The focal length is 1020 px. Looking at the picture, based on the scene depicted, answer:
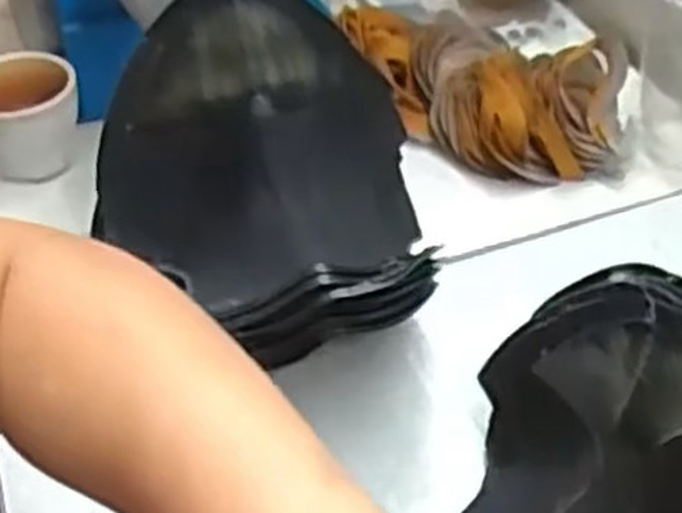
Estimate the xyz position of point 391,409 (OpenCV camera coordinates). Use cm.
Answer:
(2.9, 8.8, 59.1)

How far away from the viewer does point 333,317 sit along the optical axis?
0.49m

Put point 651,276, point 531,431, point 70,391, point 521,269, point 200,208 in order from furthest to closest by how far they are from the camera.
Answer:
1. point 521,269
2. point 200,208
3. point 531,431
4. point 651,276
5. point 70,391

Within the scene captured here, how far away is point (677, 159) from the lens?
0.74 m

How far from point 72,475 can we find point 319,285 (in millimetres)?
162

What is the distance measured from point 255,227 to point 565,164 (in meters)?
0.27

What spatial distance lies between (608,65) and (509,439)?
1.129 ft

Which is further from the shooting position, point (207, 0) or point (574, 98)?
point (574, 98)

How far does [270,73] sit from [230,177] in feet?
0.20

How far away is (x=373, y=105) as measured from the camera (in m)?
0.58

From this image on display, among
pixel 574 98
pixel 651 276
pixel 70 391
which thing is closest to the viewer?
pixel 70 391

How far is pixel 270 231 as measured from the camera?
1.826 ft

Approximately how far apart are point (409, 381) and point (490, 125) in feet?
0.69

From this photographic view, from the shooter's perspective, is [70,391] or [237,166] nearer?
[70,391]

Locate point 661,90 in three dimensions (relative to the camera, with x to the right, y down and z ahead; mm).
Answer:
(246, -127, 772)

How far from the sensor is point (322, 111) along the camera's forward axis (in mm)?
561

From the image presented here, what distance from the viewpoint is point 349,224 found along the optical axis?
57.3cm

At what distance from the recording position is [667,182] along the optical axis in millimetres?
713

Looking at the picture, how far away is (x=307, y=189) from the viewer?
556 millimetres

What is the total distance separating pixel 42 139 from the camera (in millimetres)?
710

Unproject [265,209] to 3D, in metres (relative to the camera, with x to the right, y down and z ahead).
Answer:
(-0.040, -0.025, 0.547)

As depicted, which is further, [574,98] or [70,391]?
[574,98]

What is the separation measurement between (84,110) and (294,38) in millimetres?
299
